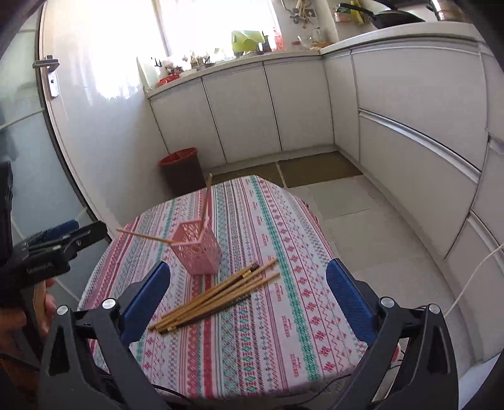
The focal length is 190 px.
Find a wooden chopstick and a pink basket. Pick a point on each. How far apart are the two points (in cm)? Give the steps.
Wooden chopstick: pixel (252, 285), depth ≈ 35.0 cm
Pink basket: pixel (200, 254), depth ≈ 36.4 cm
Gap in the image plane ≈ 11.7 cm
Depth gap = 36.4 − 35.0 = 1.4 cm
Total distance = √(gap in the image plane² + depth gap²) = √(11.7² + 1.4²) = 11.8 cm
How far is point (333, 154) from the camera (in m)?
1.296
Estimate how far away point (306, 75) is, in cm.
100.9
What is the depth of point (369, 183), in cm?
94.5
